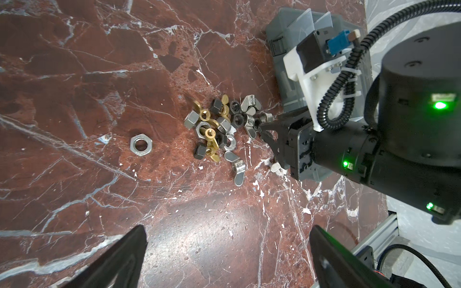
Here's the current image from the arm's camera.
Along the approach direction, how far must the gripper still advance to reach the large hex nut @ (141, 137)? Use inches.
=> 4.6in
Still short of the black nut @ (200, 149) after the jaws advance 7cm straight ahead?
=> yes
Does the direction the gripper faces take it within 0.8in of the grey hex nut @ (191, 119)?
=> no
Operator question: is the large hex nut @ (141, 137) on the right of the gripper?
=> no
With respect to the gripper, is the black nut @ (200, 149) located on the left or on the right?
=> left
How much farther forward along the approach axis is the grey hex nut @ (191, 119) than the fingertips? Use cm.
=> 14.5cm
